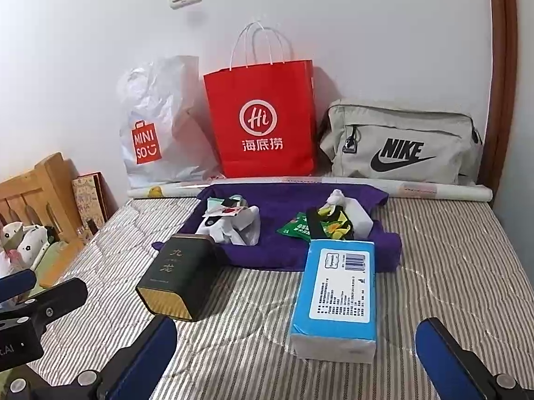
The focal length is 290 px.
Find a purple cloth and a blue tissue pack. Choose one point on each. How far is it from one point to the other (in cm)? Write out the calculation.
Purple cloth: pixel (279, 203), depth ≈ 58.4 cm
Blue tissue pack: pixel (333, 322), depth ≈ 28.7 cm
Offset across the image ≈ 17.4 cm
Depth offset = 58.4 − 28.7 = 29.7 cm
Total distance = √(offset across the image² + depth offset²) = √(17.4² + 29.7²) = 34.4 cm
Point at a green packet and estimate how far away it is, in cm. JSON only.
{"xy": [297, 228], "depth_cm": 48.9}
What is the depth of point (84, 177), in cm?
83.9
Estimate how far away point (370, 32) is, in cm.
54.0
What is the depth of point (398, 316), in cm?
35.4
